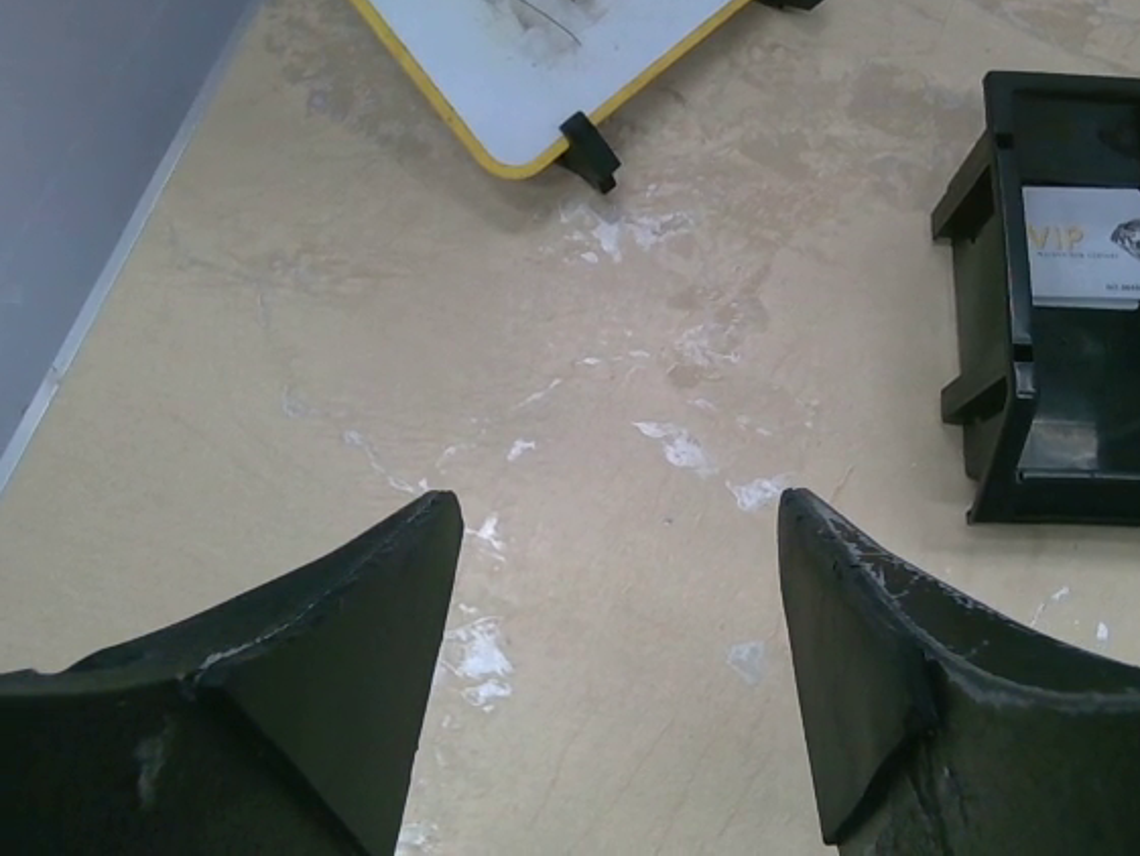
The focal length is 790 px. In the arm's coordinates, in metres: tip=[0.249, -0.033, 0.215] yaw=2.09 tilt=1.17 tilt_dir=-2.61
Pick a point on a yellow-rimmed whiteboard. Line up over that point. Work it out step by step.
Yellow-rimmed whiteboard: pixel (531, 1)
Spot straight below the gripper: (642, 587)
Gap right in the picture ≈ -0.050 m
Gap up in the picture ≈ 0.251 m
Picture right, in the arm's axes = (cos(yaw), sin(yaw)) = (cos(2.09), sin(2.09)) = (-0.496, 0.868)
Picture up, in the arm's axes = (-sin(yaw), cos(yaw)) = (-0.868, -0.496)
Move = gap right × picture right + gap up × picture up = -0.050 × (-0.496, 0.868) + 0.251 × (-0.868, -0.496) = (-0.193, -0.168) m
Goal = tip + move = (0.249, -0.033) + (-0.193, -0.168) = (0.056, -0.201) m
Distance to move = √((-0.193)² + (-0.168)²) = 0.256 m
Lined up before the move (within 0.02 m)? 0.256 ≥ 0.02, so no
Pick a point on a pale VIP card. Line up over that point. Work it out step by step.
Pale VIP card: pixel (1094, 257)
Spot straight below the gripper: (642, 587)
Gap right in the picture ≈ 0.214 m
Gap up in the picture ≈ 0.149 m
Picture right, in the arm's axes = (cos(yaw), sin(yaw)) = (cos(2.09), sin(2.09)) = (-0.496, 0.868)
Picture up, in the arm's axes = (-sin(yaw), cos(yaw)) = (-0.868, -0.496)
Move = gap right × picture right + gap up × picture up = 0.214 × (-0.496, 0.868) + 0.149 × (-0.868, -0.496) = (-0.235, 0.112) m
Goal = tip + move = (0.249, -0.033) + (-0.235, 0.112) = (0.014, 0.079) m
Distance to move = √((-0.235)² + 0.112²) = 0.260 m
Lined up before the move (within 0.02 m)? 0.260 ≥ 0.02, so no
